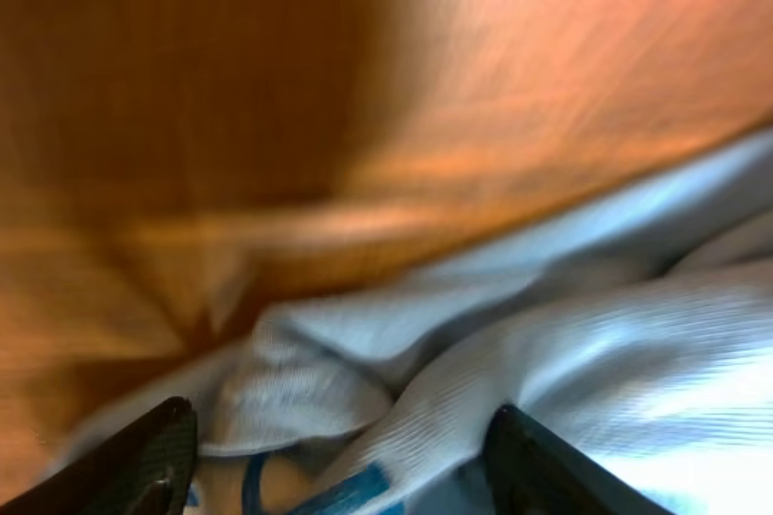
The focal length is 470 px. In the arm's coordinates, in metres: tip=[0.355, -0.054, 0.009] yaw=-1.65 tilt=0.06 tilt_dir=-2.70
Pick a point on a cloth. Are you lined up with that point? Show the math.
Cloth: at (611, 321)
Going straight down, the gripper lands at: (340, 410)
Error right in the picture ≈ 0.052 m
Error up in the picture ≈ 0.022 m
Picture right, in the arm's axes = (cos(yaw), sin(yaw)) = (cos(-1.65), sin(-1.65)) = (-0.079, -0.997)
Picture up, in the arm's axes = (-sin(yaw), cos(yaw)) = (0.997, -0.079)
Move = error right * picture right + error up * picture up = 0.052 * (-0.079, -0.997) + 0.022 * (0.997, -0.079) = (0.018, -0.054) m
New position = tip + move = (0.355, -0.054) + (0.018, -0.054) = (0.373, -0.108) m
Length of the move = sqrt(0.018^2 + (-0.054)^2) = 0.057 m
Lined up (within 0.02 m)? 0.057 >= 0.02, so no
